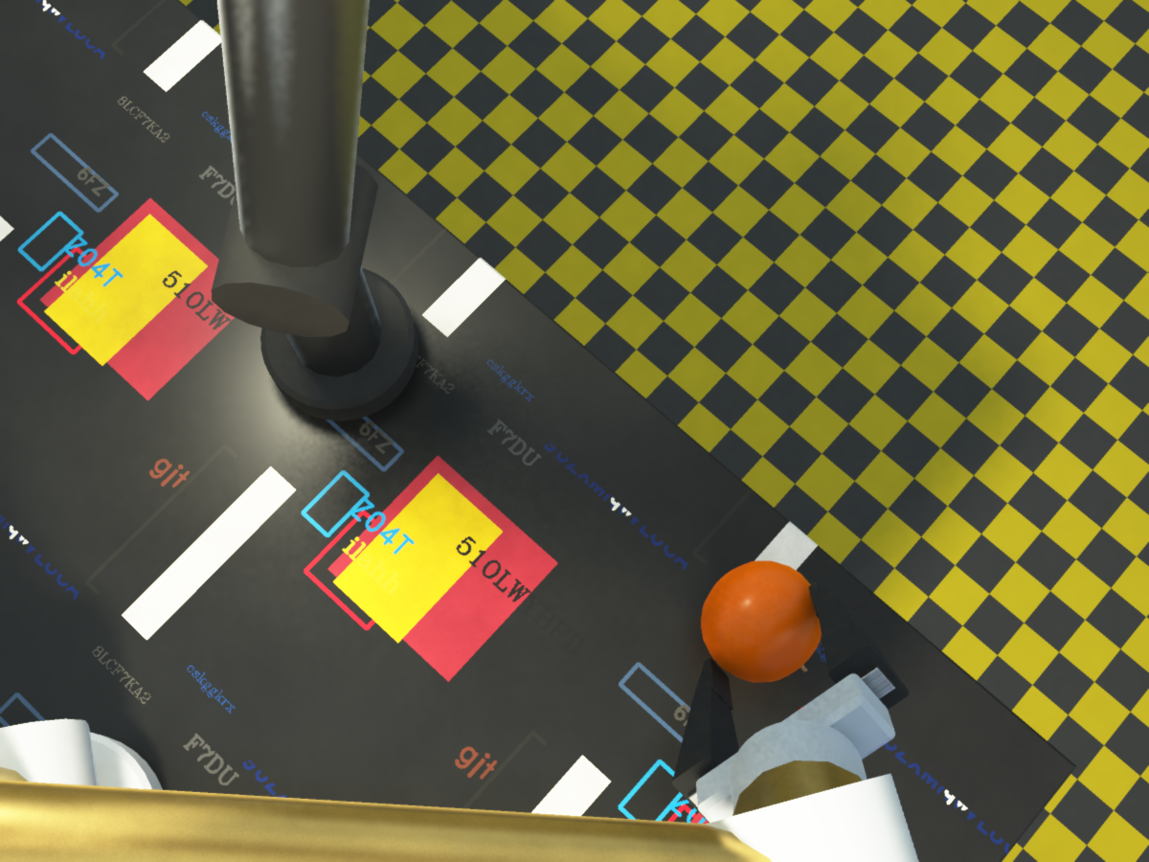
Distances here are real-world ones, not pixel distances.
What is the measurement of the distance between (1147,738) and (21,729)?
1.393 metres

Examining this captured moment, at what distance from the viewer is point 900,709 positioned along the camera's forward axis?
982 millimetres

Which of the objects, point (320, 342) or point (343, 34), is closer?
point (343, 34)

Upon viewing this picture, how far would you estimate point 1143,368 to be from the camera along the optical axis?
6.256 ft

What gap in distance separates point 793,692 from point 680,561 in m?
0.117

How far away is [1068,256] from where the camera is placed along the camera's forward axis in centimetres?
195.2

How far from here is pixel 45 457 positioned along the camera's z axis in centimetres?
103.1

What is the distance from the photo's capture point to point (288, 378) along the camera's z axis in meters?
1.011

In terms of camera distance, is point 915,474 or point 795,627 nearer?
point 795,627

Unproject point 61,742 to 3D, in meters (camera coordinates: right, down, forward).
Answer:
(-0.300, 0.182, 0.852)

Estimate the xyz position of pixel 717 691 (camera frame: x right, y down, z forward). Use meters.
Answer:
(0.087, 0.157, 0.882)

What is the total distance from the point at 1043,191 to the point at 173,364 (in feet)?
4.399

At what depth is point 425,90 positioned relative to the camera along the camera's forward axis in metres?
2.021

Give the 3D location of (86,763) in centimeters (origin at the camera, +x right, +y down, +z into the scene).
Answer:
(-29.0, 19.8, 86.6)

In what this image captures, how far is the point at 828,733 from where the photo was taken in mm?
739

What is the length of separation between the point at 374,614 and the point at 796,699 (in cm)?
29.3

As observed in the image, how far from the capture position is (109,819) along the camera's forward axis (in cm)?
53.4

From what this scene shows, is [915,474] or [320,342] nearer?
[320,342]

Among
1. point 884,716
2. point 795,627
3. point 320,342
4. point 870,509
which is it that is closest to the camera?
point 884,716

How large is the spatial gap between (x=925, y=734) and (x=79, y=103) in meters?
0.774

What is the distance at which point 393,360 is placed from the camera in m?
1.015

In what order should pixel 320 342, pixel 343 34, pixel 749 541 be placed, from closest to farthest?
pixel 343 34
pixel 320 342
pixel 749 541

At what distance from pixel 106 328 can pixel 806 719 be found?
23.36 inches
